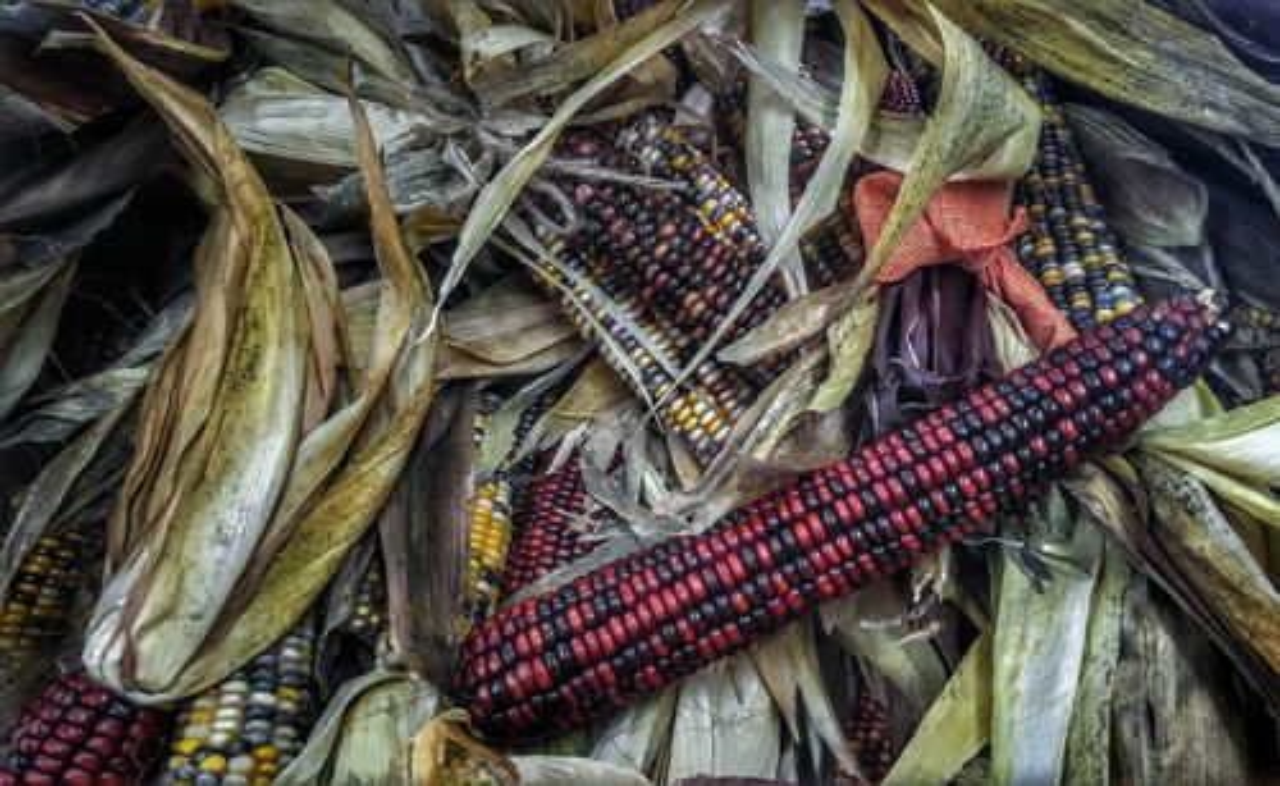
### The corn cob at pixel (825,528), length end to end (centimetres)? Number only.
19.4

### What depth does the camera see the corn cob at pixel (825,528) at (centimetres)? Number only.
40.9

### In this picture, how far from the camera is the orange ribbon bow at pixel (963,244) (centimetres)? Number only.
43.3

